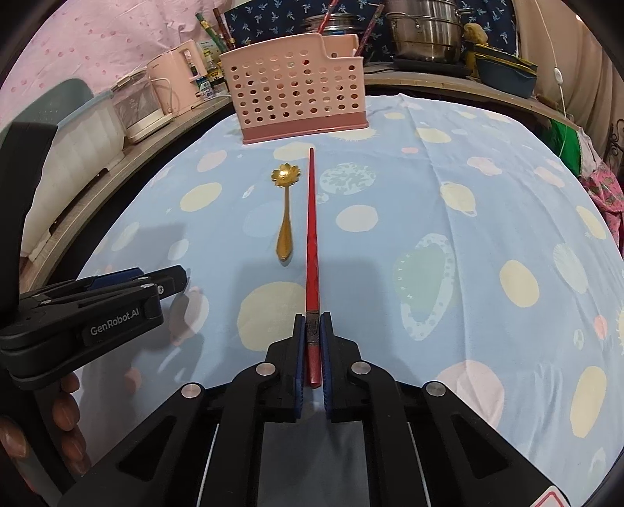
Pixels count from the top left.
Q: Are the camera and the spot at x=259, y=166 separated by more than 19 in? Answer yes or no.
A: No.
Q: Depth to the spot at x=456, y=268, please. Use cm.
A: Roughly 13.2 cm from the viewpoint.
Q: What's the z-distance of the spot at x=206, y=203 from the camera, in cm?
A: 22.8 cm, roughly.
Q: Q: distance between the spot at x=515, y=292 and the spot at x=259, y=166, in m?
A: My estimate is 0.268 m.
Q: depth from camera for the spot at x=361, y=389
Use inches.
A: Depth: 2.7 in.
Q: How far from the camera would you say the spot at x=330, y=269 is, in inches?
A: Depth: 5.9 in.
